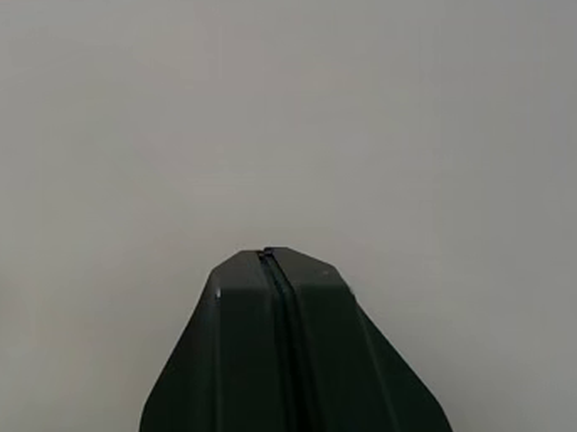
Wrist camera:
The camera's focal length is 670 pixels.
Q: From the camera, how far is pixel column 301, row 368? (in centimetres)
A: 6.7 cm.
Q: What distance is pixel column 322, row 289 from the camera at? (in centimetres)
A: 7.6 cm.
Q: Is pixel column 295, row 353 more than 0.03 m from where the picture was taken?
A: Yes.
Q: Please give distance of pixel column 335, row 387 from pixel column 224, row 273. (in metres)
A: 0.022 m.
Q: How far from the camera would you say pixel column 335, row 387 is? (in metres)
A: 0.065 m.
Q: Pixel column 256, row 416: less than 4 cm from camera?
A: No.
